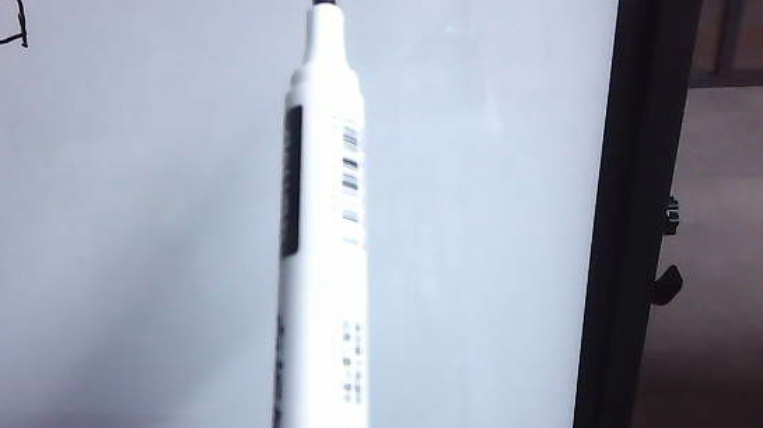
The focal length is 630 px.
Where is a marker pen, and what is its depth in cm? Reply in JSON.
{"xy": [322, 287], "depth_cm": 10.3}
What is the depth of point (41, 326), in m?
0.494
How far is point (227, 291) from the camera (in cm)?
45.8
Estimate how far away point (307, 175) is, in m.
0.111
